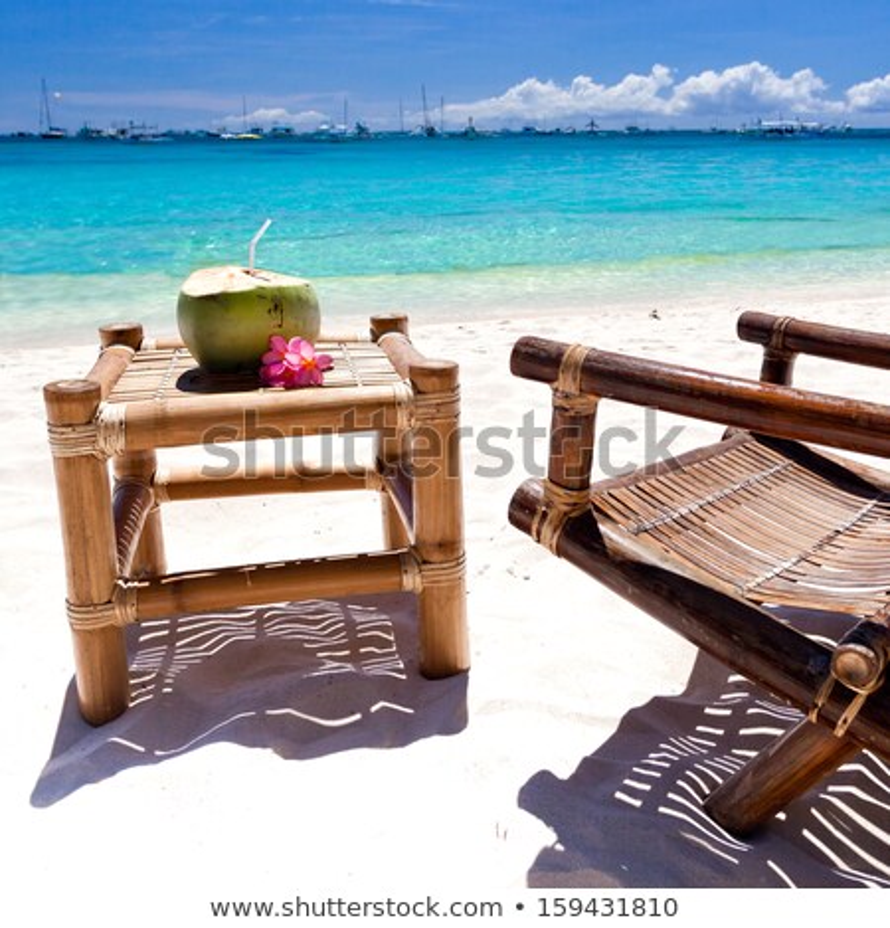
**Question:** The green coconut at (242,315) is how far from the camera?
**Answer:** 1.59 m

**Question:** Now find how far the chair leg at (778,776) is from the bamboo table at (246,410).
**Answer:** 0.64 m

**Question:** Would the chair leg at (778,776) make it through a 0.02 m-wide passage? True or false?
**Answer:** false

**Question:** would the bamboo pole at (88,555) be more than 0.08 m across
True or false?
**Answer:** false

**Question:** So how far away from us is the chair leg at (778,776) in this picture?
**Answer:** 1.37 m

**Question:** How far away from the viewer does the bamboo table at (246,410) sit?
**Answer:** 1.50 m

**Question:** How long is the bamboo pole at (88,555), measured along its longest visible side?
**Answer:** 0.36 m

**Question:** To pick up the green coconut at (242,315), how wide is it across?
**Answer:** 0.16 m

